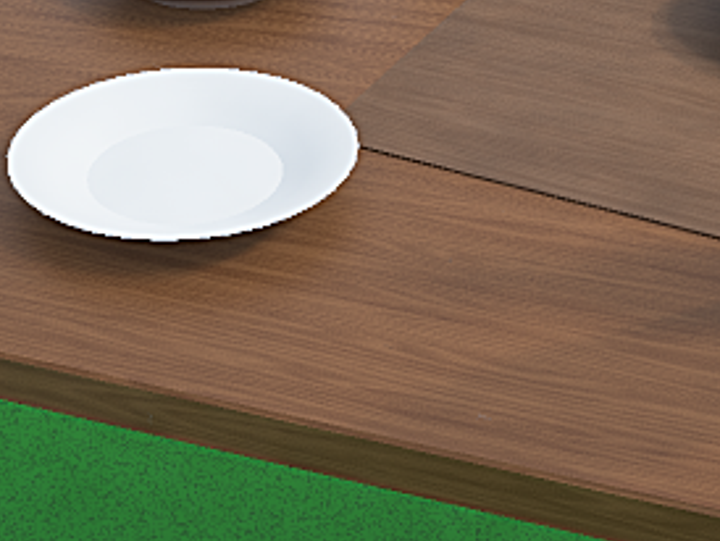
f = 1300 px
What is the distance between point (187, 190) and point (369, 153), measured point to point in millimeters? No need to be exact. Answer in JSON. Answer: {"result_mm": 106}
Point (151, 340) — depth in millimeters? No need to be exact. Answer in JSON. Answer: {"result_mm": 572}
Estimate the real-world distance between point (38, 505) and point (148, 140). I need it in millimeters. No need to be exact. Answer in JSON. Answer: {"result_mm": 1188}
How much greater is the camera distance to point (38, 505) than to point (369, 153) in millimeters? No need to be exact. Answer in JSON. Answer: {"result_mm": 1075}
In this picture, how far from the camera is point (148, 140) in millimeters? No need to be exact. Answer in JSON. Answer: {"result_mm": 712}
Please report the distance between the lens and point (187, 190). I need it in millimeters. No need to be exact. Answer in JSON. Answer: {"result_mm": 669}
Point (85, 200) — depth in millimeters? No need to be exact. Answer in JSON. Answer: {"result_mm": 653}
